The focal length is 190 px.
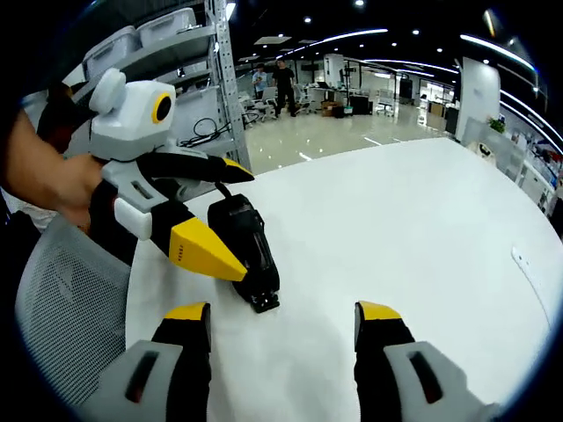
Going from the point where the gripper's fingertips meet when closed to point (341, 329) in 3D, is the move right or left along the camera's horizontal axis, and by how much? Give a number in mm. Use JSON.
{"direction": "right", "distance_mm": 49}

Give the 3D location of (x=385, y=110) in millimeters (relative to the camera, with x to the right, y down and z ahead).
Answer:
(2793, -2950, 3916)

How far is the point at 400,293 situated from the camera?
0.516 feet

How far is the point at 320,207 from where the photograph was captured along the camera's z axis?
0.907ft

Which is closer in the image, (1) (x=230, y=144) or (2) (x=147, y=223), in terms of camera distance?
(2) (x=147, y=223)

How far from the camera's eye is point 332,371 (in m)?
0.114

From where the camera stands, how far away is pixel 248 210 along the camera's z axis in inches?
6.19

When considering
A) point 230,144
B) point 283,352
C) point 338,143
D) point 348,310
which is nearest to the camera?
point 283,352

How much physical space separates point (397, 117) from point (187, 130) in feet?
17.370

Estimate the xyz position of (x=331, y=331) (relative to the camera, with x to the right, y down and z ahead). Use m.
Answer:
(0.043, 0.104, 0.143)

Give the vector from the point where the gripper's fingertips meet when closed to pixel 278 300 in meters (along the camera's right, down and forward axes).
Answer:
(-0.009, 0.021, 0.049)

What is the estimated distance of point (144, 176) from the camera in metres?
0.111

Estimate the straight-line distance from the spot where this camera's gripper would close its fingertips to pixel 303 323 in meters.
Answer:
0.048

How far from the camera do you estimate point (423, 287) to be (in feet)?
0.505

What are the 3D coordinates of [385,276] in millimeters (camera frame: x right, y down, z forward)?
(112, 65, 176)

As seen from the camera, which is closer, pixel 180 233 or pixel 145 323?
pixel 180 233

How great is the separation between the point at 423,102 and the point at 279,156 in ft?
17.587

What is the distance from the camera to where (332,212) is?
0.871 ft

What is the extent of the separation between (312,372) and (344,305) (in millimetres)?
73

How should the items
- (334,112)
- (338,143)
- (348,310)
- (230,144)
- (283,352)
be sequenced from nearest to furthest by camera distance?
1. (283,352)
2. (348,310)
3. (230,144)
4. (338,143)
5. (334,112)

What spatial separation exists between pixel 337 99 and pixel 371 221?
4876 mm

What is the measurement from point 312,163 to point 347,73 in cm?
538.1

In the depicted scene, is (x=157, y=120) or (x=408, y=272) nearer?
(x=157, y=120)

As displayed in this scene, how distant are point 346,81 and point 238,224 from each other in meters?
5.426

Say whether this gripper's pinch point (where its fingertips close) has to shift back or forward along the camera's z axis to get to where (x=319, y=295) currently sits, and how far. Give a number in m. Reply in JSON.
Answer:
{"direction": "forward", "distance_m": 0.048}

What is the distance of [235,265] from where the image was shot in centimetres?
10.5

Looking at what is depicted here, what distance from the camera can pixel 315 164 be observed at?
0.386 m
